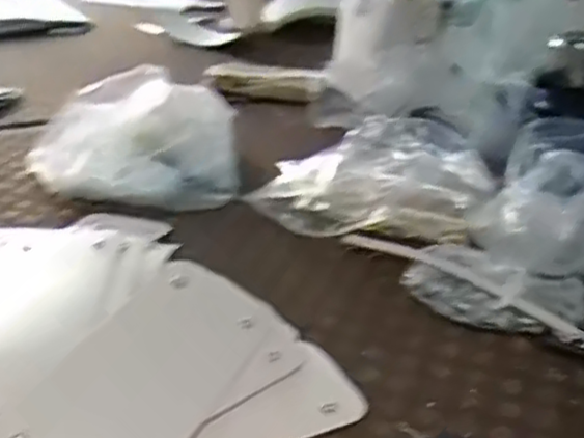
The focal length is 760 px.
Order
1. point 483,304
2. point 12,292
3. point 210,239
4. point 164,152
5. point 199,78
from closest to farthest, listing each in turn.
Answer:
point 12,292, point 483,304, point 210,239, point 164,152, point 199,78

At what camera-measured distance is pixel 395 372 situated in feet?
2.380

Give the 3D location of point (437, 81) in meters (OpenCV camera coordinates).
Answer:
(0.212, -0.201, 1.118)

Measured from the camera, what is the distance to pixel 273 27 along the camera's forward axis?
159.5 centimetres

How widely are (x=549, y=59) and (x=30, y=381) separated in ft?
2.561

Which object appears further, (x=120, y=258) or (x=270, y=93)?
(x=270, y=93)

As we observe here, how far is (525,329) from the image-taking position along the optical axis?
31.36 inches

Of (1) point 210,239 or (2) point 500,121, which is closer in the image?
(1) point 210,239

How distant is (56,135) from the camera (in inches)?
40.90

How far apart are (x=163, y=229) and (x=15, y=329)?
0.323 m

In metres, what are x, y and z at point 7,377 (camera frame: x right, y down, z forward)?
(-0.220, 0.122, 0.591)

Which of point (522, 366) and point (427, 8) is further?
point (427, 8)

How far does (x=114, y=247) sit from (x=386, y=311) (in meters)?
0.297

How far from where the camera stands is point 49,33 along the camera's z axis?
1.692 m

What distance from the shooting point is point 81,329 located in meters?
0.647

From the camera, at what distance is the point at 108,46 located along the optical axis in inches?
64.17

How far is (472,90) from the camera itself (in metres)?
1.048

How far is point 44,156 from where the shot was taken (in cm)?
105.1

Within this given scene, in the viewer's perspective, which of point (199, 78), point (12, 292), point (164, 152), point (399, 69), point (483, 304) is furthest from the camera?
point (199, 78)

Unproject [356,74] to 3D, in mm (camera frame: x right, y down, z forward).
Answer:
(113, -253, 1339)

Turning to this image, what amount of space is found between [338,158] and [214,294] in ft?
1.072

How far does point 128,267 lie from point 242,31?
103.2 centimetres

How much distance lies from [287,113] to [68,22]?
72.9 cm
